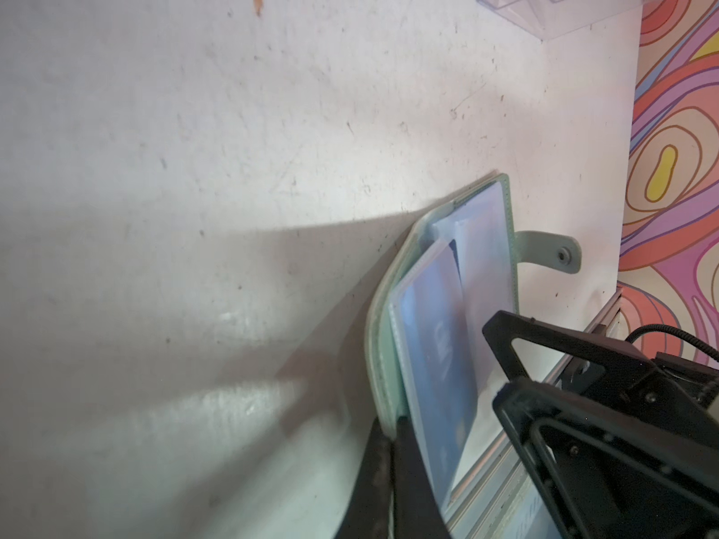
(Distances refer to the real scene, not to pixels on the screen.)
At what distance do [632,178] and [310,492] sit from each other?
74.0cm

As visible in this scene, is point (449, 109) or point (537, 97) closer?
point (449, 109)

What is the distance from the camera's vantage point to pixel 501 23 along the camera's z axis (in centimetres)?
16.2

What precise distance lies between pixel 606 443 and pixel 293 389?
0.102m

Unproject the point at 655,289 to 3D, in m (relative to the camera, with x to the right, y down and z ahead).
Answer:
(0.582, 0.036, 0.533)

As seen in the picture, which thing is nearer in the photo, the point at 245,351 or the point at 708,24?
the point at 245,351

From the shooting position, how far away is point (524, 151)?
198 mm

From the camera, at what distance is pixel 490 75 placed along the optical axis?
0.160m

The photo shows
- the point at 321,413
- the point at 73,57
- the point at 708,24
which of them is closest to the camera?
the point at 73,57

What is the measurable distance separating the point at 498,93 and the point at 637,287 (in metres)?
0.633

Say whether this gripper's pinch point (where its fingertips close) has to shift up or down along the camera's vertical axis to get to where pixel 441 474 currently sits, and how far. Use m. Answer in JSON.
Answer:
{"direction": "down", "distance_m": 0.020}

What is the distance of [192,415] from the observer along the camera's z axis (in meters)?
0.084

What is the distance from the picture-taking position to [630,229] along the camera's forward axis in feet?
1.809

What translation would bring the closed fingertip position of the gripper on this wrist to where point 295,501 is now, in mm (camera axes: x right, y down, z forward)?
(-31, 25, 14)

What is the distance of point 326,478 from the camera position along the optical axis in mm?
115

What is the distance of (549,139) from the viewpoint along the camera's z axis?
229 mm

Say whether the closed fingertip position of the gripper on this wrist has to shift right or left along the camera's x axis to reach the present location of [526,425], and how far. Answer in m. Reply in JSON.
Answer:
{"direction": "right", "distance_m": 0.050}

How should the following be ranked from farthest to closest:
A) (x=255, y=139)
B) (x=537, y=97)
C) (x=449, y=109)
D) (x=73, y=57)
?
(x=537, y=97) → (x=449, y=109) → (x=255, y=139) → (x=73, y=57)

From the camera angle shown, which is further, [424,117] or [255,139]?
[424,117]

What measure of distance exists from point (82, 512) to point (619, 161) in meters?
0.624

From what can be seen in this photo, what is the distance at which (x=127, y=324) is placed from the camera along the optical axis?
73 mm

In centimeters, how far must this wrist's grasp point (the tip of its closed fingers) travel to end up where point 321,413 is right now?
2.8

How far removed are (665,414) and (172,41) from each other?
0.208m

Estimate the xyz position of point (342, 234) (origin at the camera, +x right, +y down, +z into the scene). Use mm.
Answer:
(-5, -12, 107)

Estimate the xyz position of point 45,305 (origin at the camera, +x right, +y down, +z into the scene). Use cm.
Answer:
(-6.0, 0.6, 6.5)

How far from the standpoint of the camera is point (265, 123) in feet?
0.282

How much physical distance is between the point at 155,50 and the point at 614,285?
67.7 cm
